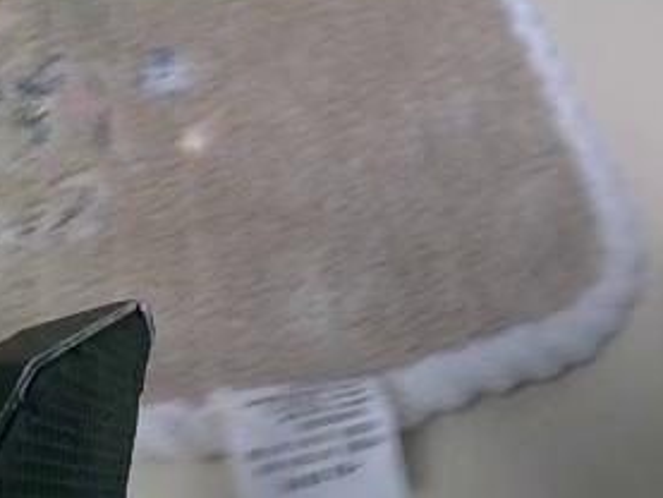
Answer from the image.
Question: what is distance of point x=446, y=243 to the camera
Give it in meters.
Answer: Close to 0.167 meters.

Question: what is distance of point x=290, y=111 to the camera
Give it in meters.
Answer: Close to 0.182 meters.

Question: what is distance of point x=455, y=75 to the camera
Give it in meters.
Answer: Close to 0.190 meters.

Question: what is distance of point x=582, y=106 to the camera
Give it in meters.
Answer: Close to 0.188 meters.

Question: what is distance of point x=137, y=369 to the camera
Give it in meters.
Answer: Close to 0.100 meters.

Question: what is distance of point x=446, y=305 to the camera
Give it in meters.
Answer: Close to 0.160 meters.

